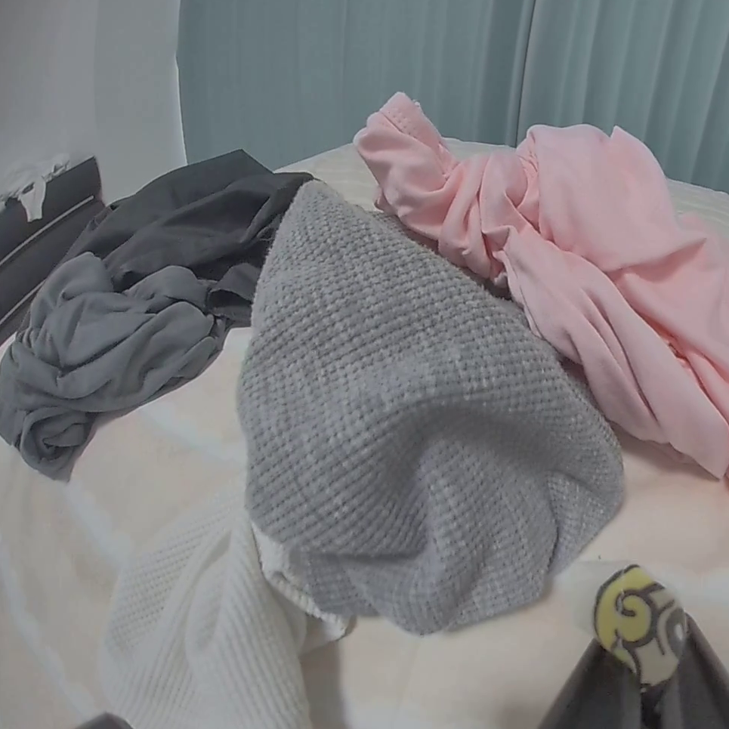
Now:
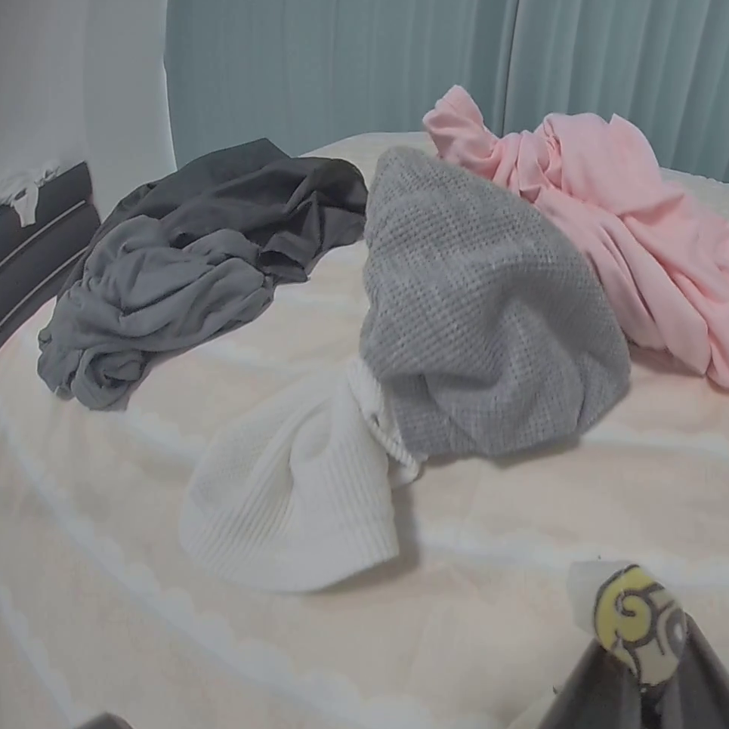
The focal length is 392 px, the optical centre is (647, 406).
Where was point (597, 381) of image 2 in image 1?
[576, 512]
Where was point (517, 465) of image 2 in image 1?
[468, 630]
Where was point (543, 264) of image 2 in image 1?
[473, 391]
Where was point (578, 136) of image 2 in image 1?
[563, 157]
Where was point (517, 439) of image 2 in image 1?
[458, 618]
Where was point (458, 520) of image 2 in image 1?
[393, 704]
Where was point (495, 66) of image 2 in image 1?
[509, 69]
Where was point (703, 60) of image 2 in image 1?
[727, 67]
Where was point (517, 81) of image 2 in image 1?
[532, 85]
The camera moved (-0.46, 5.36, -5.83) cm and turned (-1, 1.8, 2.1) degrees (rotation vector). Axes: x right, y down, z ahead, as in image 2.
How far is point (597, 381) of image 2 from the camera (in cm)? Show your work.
Same point in image 1: (576, 512)
Lens distortion: small
Without the rotation = (576, 512) rotated by (1, -1.8, -2.1) degrees = (567, 508)
Parallax in y = 508 - 381 = 127 px
Pixels from centre = 508 - 406 = 102 px
Depth = (focal length · move down - pixels from centre · move ahead) / parallax = (392 · 5.36 - 102 · (-5.83)) / 127 = (2101.12 - (-594.66)) / 127 = 2695.78 / 127 = 21.2 cm
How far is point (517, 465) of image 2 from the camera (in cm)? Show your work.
Same point in image 1: (468, 630)
Lens distortion: too large to triangulate
Depth ≈ 18.3 cm
